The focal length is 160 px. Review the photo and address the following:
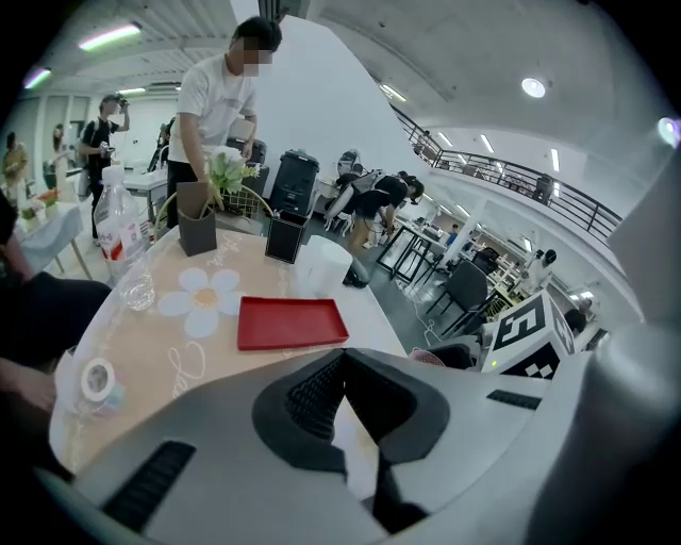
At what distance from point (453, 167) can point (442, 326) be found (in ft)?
17.128

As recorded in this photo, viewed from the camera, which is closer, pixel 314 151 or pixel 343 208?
pixel 343 208

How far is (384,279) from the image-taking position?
2126 millimetres

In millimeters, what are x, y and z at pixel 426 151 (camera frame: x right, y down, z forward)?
(2808, -3964, 4235)

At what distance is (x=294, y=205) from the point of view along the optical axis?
7.645ft

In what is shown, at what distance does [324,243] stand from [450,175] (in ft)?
18.243

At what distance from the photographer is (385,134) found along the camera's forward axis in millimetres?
2733

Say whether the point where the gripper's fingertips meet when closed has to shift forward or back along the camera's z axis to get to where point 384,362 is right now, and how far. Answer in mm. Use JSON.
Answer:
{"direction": "back", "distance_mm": 28}

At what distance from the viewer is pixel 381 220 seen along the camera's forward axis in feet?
5.539

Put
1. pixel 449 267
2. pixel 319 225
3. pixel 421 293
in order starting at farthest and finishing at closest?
pixel 449 267, pixel 319 225, pixel 421 293

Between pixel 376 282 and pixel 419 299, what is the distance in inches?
27.12

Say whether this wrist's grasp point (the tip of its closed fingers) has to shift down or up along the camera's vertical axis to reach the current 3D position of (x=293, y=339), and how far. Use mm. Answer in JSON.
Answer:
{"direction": "down", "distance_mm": 66}

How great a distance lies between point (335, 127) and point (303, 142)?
0.667 metres

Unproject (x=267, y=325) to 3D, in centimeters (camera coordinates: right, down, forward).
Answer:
(-13.1, 9.7, 26.3)

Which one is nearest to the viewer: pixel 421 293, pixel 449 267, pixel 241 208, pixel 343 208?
pixel 241 208

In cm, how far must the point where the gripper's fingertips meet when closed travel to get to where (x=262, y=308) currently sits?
23.6

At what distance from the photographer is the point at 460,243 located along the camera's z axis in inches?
140.61

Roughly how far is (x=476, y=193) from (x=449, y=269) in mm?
2267

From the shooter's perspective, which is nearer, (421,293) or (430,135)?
(421,293)

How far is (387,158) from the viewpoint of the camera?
3.077m

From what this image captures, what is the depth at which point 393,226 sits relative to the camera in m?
1.687

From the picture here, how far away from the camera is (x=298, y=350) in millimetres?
251

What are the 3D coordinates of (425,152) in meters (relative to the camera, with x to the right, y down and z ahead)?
(2.768, -3.921, 4.250)

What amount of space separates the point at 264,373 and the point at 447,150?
21.559 feet

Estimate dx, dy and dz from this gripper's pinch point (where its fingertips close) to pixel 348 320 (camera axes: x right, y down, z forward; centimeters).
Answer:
(0.8, 6.0, 24.3)

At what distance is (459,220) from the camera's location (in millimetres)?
3944
